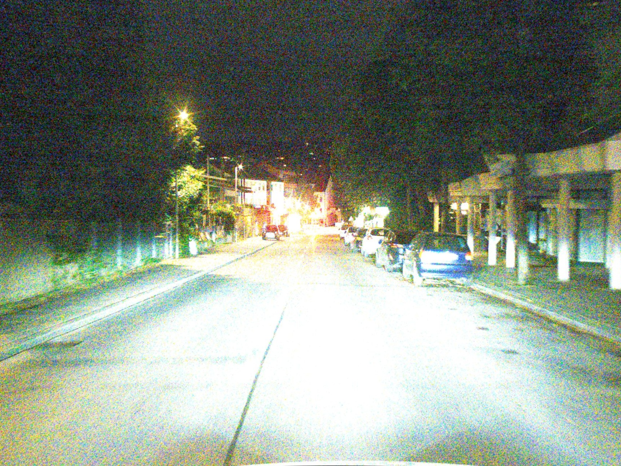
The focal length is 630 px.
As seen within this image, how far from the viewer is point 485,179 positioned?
23.6 metres

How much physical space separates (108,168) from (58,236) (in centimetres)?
423

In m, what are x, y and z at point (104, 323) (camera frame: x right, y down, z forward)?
(-3.33, 1.40, 10.30)

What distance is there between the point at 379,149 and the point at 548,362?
29.3 metres

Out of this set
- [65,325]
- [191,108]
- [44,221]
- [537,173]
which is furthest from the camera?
[191,108]

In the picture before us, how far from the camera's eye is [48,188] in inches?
541

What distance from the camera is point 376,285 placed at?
16.2 meters

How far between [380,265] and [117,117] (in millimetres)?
12529

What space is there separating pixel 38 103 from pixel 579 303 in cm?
1284

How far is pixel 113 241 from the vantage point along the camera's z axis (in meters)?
19.3

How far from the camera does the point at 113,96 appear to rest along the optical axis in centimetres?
1535

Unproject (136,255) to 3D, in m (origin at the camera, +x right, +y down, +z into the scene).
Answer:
(-5.65, 0.71, 20.60)

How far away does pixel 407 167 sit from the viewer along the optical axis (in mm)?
35212

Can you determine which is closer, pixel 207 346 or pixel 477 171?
pixel 207 346

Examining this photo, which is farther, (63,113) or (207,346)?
(63,113)

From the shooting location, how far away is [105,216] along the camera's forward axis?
1869 centimetres

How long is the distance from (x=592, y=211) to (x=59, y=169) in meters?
16.1

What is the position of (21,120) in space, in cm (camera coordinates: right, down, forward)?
(-665, -247, 1469)

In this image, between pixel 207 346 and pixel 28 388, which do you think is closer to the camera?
pixel 28 388

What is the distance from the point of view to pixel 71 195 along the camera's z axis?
50.0 feet

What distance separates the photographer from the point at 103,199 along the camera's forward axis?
18.6 meters

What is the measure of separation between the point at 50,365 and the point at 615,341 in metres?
7.37

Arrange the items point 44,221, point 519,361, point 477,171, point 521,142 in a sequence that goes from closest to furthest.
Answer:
point 519,361, point 44,221, point 521,142, point 477,171
